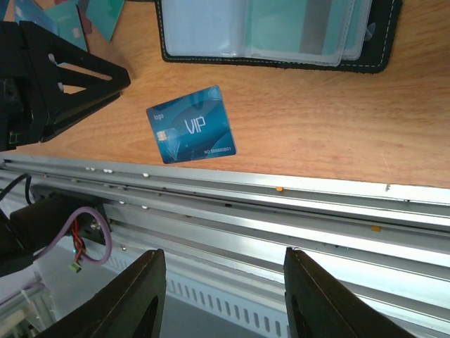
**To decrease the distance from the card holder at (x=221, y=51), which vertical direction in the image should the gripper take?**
up

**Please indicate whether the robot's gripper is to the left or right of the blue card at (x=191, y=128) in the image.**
right

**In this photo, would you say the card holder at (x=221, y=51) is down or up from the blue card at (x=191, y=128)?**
up

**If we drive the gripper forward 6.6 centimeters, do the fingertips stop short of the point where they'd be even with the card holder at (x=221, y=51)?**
Yes.

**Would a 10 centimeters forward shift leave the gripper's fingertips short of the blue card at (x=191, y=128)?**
Yes.

